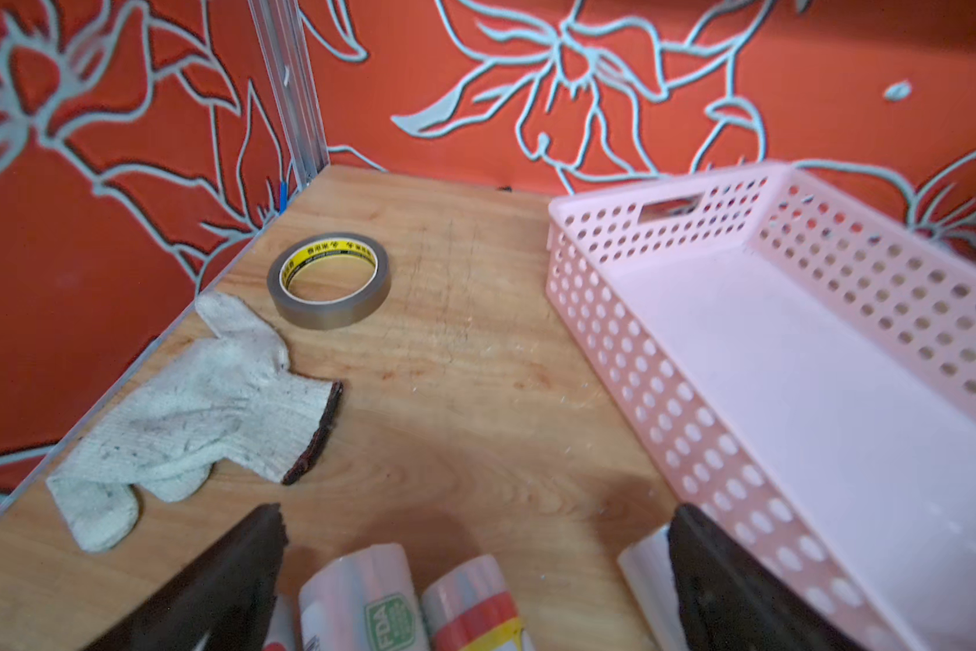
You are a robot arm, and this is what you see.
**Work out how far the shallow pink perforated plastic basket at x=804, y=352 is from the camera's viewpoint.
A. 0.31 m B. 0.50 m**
A

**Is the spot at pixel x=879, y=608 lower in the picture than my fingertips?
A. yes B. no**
A

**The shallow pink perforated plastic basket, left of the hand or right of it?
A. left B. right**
B

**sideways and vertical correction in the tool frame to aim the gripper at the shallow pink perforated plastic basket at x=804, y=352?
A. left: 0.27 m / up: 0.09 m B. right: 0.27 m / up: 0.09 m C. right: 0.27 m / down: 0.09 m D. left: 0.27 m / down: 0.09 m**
C

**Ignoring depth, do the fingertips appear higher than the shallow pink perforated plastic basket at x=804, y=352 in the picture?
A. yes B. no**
B

